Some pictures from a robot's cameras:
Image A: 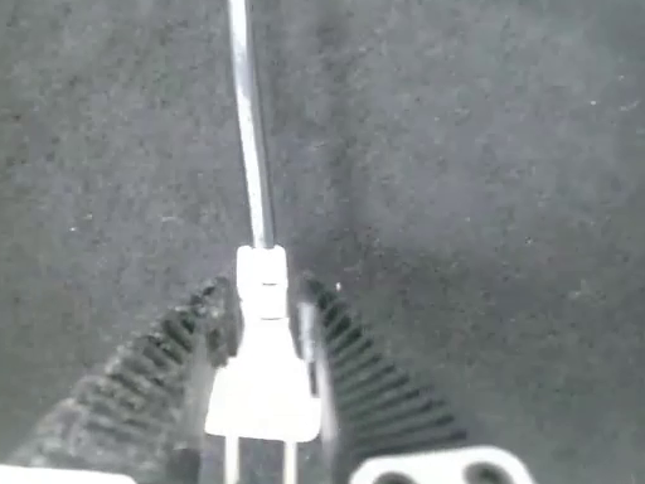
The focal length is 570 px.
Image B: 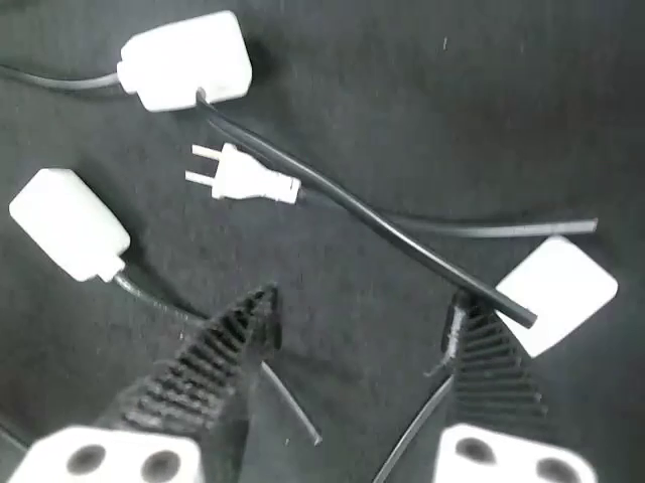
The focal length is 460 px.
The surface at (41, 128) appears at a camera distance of 22.7 centimeters.
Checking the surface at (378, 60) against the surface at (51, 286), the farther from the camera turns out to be the surface at (51, 286).
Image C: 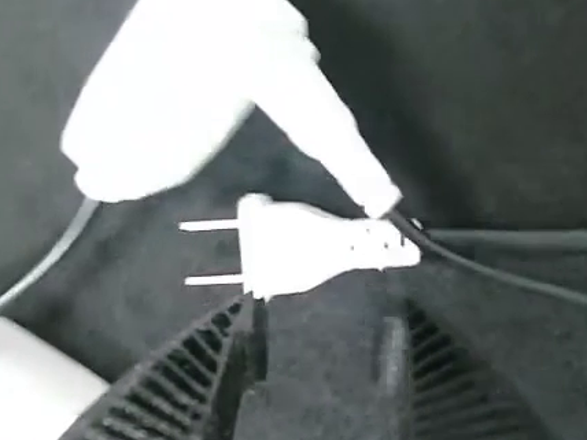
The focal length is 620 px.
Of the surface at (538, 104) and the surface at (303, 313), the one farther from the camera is the surface at (303, 313).
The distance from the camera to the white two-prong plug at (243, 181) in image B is 21.1 centimeters.
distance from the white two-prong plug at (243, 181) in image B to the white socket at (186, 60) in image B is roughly 5.6 centimeters
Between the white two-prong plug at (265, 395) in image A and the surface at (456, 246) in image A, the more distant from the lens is the surface at (456, 246) in image A.
